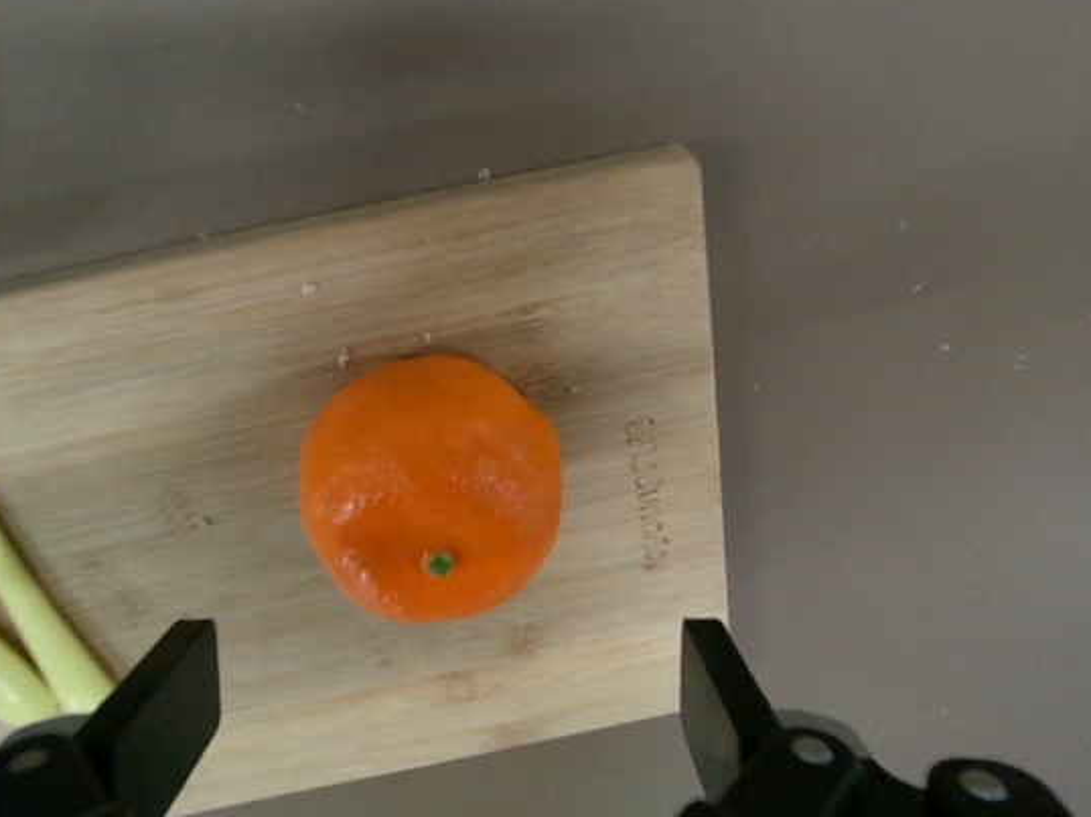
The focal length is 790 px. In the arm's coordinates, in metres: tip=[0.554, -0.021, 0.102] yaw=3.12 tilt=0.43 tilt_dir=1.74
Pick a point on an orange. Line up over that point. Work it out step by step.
Orange: at (428, 463)
Spot straight below the gripper: (445, 516)
Error right in the image ≈ -0.003 m
Error up in the image ≈ 0.013 m
Image right, in the arm's axes = (cos(yaw), sin(yaw)) = (cos(3.12), sin(3.12)) = (-1.000, 0.022)
Image up, in the arm's axes = (-sin(yaw), cos(yaw)) = (-0.022, -1.000)
Move = error right * image right + error up * image up = -0.003 * (-1.000, 0.022) + 0.013 * (-0.022, -1.000) = (0.003, -0.013) m
Goal = tip + move = (0.554, -0.021) + (0.003, -0.013) = (0.557, -0.034) m
Distance to move = sqrt(0.003^2 + (-0.013)^2) = 0.013 m
Already lined up (within 0.02 m)? 0.013 < 0.02, so yes
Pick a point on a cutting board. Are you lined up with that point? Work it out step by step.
Cutting board: at (132, 402)
Spot straight below the gripper: (445, 516)
Error right in the image ≈ -0.091 m
Error up in the image ≈ 0.006 m
Image right, in the arm's axes = (cos(yaw), sin(yaw)) = (cos(3.12), sin(3.12)) = (-1.000, 0.022)
Image up, in the arm's axes = (-sin(yaw), cos(yaw)) = (-0.022, -1.000)
Move = error right * image right + error up * image up = -0.091 * (-1.000, 0.022) + 0.006 * (-0.022, -1.000) = (0.091, -0.008) m
Goal = tip + move = (0.554, -0.021) + (0.091, -0.008) = (0.645, -0.029) m
Distance to move = sqrt(0.091^2 + (-0.008)^2) = 0.091 m
Lined up (within 0.02 m)? 0.091 >= 0.02, so no
